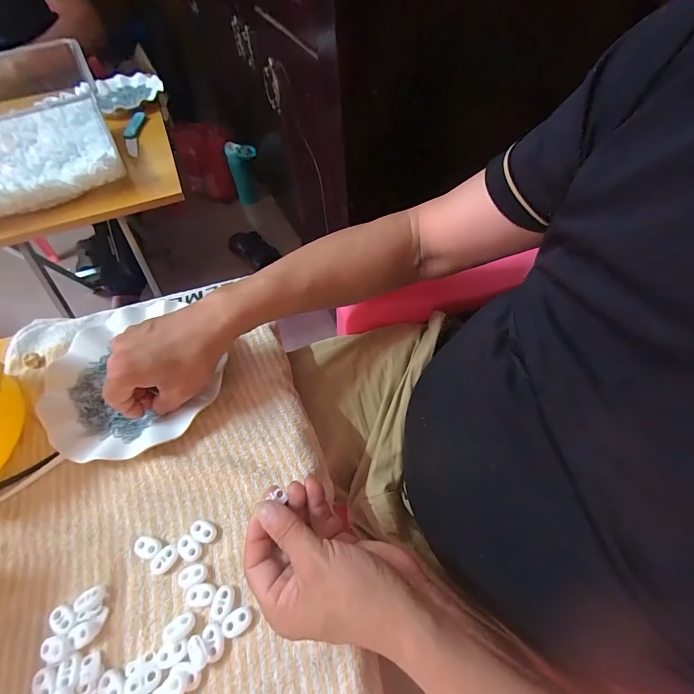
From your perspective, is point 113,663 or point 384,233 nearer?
point 113,663

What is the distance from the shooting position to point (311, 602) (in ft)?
0.743

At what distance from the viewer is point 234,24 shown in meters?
0.938

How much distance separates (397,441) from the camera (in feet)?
1.304

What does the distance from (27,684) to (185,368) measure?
24.9 centimetres

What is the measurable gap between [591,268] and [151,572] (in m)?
0.396

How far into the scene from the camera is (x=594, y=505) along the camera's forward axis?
0.739 feet

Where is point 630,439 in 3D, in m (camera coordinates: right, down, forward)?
(0.161, 0.053, 0.209)

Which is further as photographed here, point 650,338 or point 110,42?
point 110,42

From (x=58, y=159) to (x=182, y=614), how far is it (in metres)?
0.742

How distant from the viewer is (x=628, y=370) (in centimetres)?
20.9

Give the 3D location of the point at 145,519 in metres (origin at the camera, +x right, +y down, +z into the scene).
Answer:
(-0.177, 0.152, 0.324)

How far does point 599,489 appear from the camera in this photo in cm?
22.3

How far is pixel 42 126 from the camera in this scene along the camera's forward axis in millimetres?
669

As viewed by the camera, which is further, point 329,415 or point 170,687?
point 329,415

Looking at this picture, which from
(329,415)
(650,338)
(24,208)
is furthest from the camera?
(24,208)

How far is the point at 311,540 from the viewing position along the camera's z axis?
244 millimetres

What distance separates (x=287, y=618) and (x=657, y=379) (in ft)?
0.851

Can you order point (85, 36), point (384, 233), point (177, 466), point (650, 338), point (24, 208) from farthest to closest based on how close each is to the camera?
point (85, 36) → point (24, 208) → point (384, 233) → point (177, 466) → point (650, 338)

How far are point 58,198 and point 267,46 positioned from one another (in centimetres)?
63.8

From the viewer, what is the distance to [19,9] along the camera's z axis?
3.031 ft

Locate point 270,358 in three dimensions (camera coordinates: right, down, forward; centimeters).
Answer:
(-8.6, 1.3, 41.4)

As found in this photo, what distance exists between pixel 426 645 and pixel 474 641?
0.034 m
